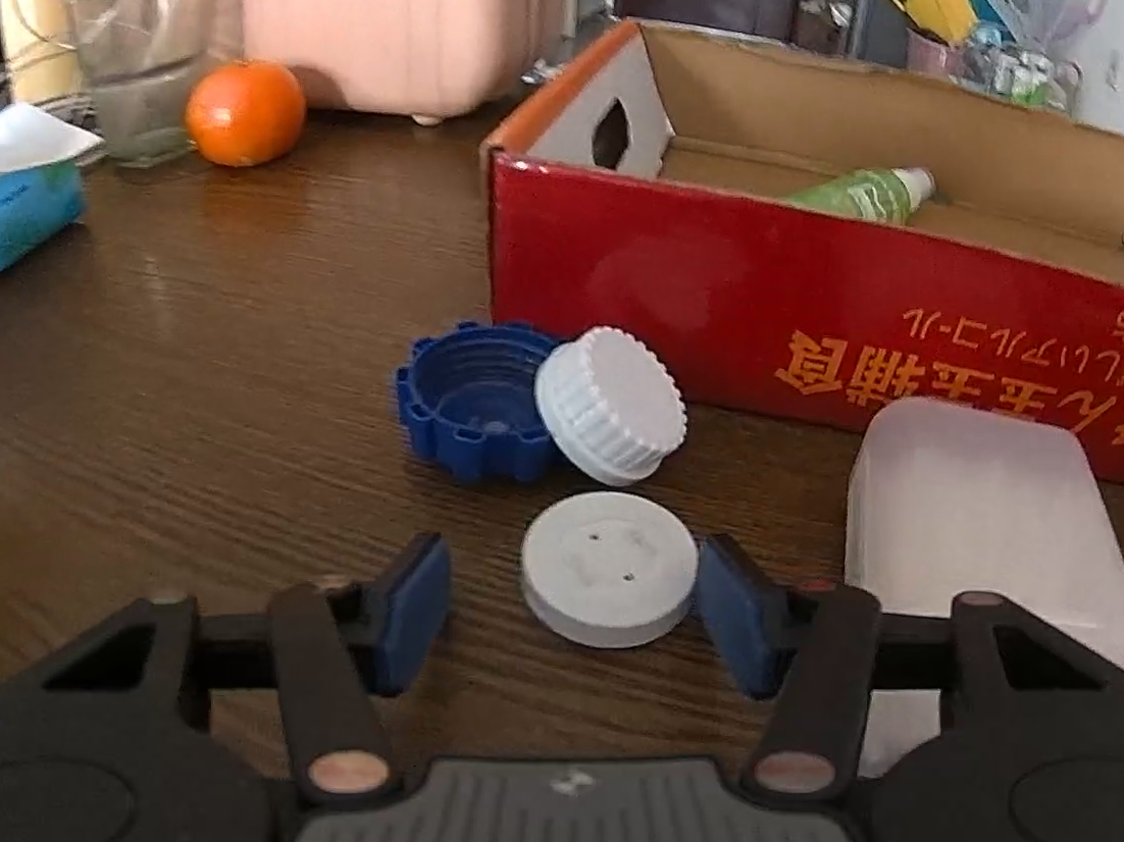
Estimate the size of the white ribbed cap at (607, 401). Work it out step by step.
Physical span ≈ 3.9 cm
Endpoints: (568, 342), (654, 472)
Apparent span = √((654 − 568)² + (472 − 342)²) = 156 px
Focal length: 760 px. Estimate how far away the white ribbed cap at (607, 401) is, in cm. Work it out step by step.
Depth = focal length × physical span ÷ apparent span = 760 × 3.9 ÷ 156 = 19.0 cm
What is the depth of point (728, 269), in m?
0.197
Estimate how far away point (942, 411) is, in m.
0.170
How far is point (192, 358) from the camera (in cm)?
23.5
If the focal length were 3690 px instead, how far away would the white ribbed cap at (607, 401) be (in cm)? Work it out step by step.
Depth = focal length × physical span ÷ apparent span = 3690 × 3.9 ÷ 156 = 92.2 cm
